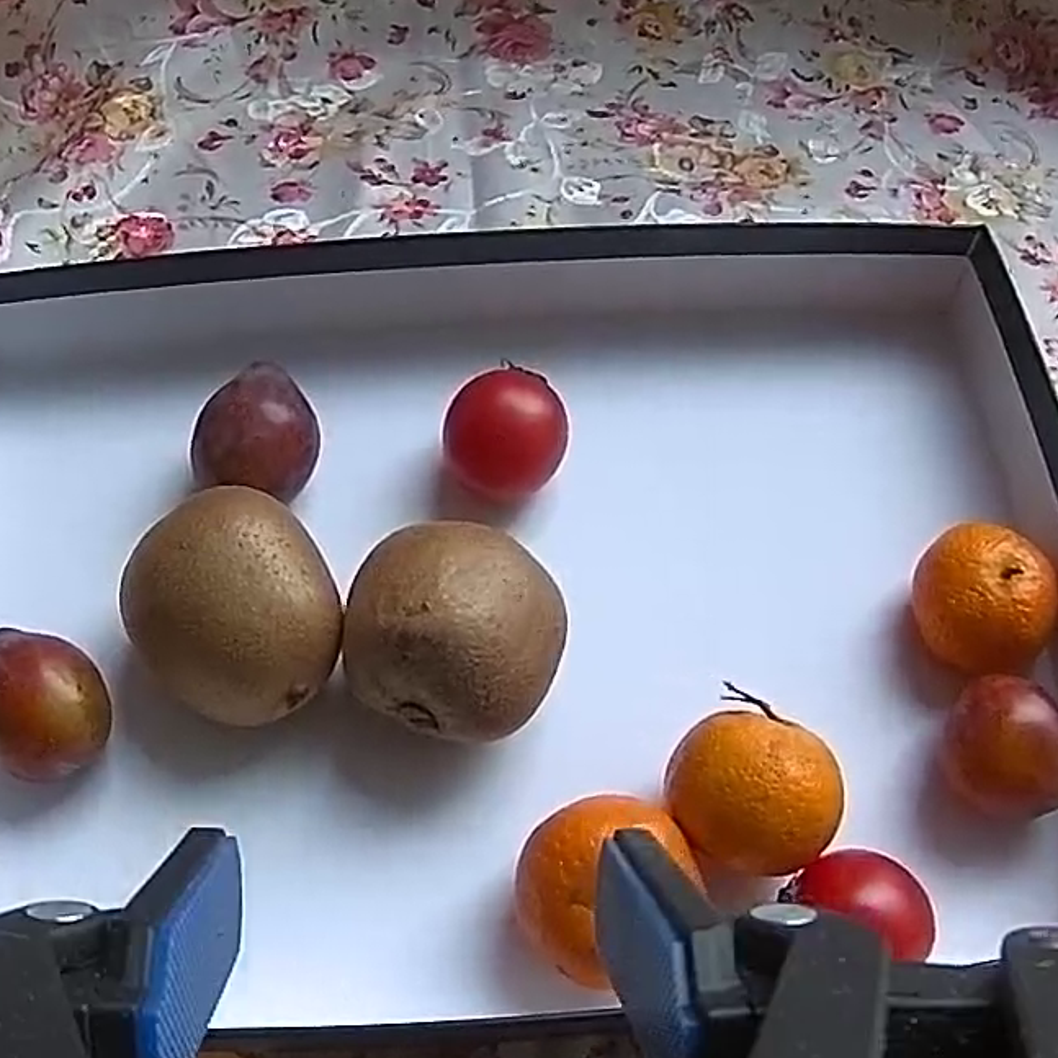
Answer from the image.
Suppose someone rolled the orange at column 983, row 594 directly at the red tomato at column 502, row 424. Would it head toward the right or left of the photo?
left

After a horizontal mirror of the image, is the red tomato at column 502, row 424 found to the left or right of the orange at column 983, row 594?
right

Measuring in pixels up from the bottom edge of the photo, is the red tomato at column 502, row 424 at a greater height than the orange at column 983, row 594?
yes

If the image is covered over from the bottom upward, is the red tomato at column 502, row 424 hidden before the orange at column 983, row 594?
no

